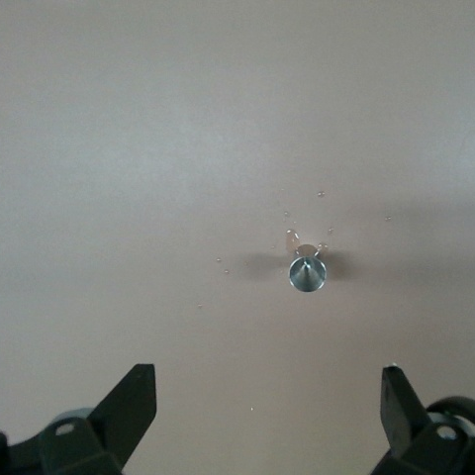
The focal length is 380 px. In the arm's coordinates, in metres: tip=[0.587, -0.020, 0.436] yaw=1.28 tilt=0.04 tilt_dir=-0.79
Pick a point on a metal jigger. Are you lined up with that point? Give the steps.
Metal jigger: pixel (309, 274)
Going straight down, the gripper lands at: (292, 246)
Offset right in the image ≈ 0.024 m
Offset up in the image ≈ -0.023 m
Image right, in the arm's axes = (cos(yaw), sin(yaw)) = (cos(1.28), sin(1.28)) = (0.287, 0.958)
Image up, in the arm's axes = (-sin(yaw), cos(yaw)) = (-0.958, 0.287)
Move = offset right × image right + offset up × image up = 0.024 × (0.287, 0.958) + (-0.023) × (-0.958, 0.287) = (0.029, 0.016) m
Goal = tip + move = (0.587, -0.020) + (0.029, 0.016) = (0.616, -0.004) m
Distance to move = √(0.029² + 0.016²) = 0.033 m
Lined up (within 0.02 m)? 0.033 ≥ 0.02, so no
